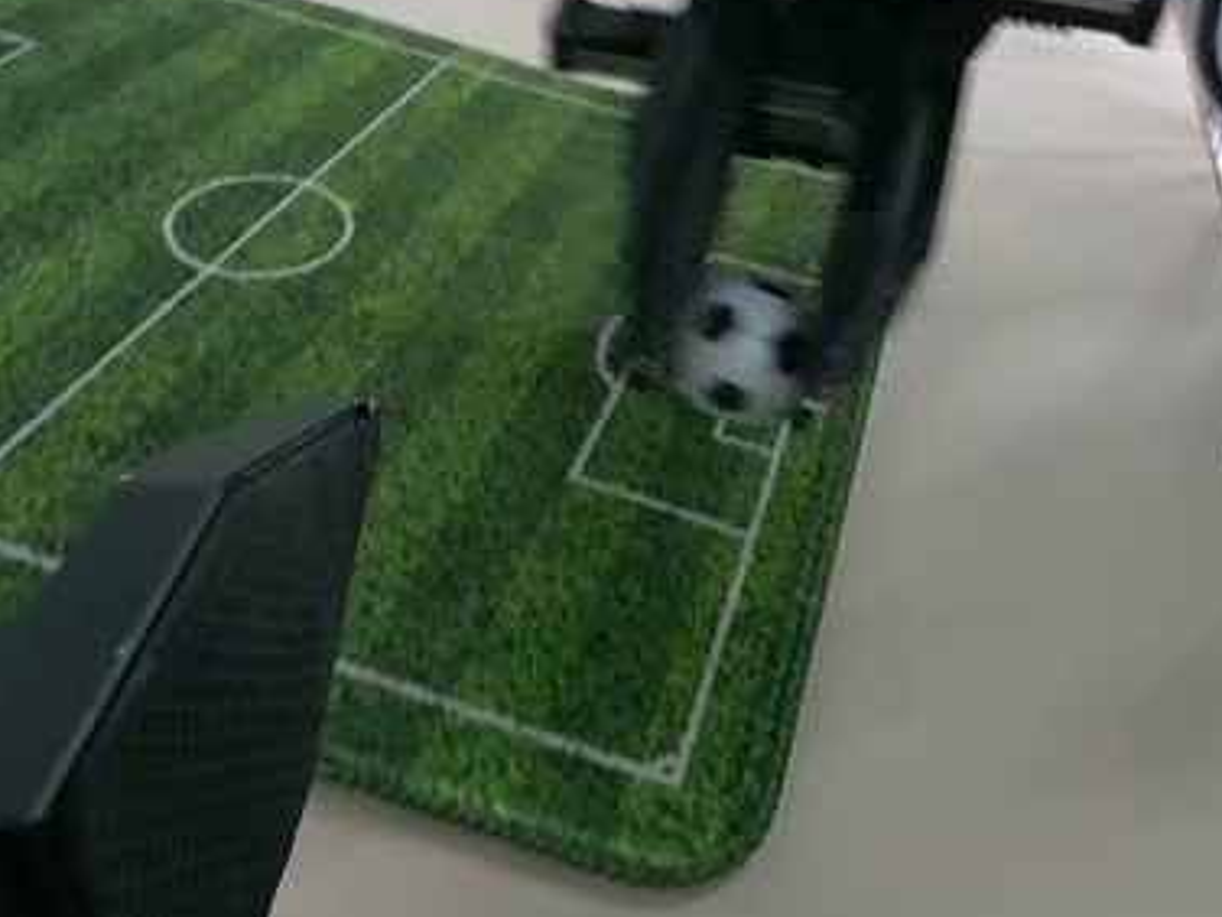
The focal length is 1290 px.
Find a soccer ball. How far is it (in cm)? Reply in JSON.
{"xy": [742, 336], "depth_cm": 19.0}
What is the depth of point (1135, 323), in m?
0.28
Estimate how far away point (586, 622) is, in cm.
17.8
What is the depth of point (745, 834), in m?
0.16
